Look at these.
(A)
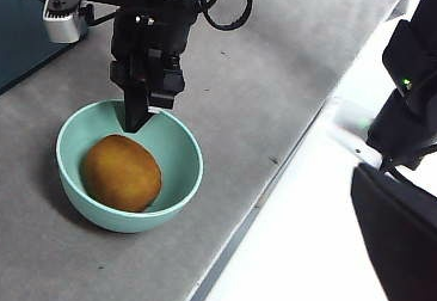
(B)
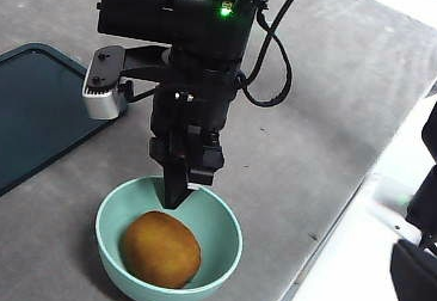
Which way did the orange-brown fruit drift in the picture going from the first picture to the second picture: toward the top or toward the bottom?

toward the bottom

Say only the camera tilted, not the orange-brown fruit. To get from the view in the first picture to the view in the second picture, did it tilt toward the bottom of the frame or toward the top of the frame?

toward the top of the frame

